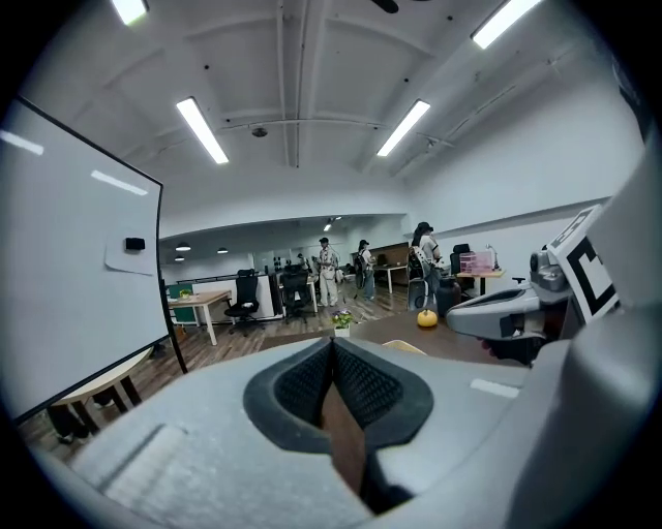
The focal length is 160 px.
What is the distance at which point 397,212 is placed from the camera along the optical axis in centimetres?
358.8

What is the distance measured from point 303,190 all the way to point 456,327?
3.561 m

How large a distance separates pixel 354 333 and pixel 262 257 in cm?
445.1

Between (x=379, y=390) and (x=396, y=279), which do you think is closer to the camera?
(x=379, y=390)

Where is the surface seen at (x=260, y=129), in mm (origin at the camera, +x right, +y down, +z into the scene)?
(-838, -1614, 1445)

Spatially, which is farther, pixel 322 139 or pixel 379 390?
pixel 322 139

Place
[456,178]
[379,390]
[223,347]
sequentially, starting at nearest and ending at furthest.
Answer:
[379,390] → [223,347] → [456,178]

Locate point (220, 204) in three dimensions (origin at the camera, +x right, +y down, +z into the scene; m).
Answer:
(-2.356, -1.281, 2.859)

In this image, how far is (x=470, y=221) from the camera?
2.196m

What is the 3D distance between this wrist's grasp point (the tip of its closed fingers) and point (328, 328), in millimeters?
2611

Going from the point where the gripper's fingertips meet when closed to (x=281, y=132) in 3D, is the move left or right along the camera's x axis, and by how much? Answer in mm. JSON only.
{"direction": "left", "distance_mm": 855}

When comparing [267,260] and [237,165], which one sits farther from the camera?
[267,260]

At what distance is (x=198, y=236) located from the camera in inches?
159.78

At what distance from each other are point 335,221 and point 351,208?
1.871 metres

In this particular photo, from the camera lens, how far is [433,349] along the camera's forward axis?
488 mm

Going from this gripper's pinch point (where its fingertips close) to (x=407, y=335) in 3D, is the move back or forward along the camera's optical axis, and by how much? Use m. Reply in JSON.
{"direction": "forward", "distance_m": 0.531}

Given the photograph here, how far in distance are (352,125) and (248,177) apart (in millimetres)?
2365

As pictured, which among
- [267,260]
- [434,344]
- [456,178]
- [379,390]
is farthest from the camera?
[267,260]

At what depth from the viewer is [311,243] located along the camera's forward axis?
16.058 ft

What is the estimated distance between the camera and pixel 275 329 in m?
2.637

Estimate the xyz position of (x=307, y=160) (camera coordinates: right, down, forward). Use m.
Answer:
(-0.489, -2.288, 3.093)

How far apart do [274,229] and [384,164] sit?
11.754 ft

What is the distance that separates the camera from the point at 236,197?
292.6 cm

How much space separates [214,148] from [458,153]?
395.3cm

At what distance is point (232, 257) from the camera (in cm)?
436.1

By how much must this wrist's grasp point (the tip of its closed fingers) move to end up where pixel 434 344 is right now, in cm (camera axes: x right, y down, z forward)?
(41.7, 27.7, 40.7)

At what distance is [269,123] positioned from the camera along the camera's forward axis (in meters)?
1.507
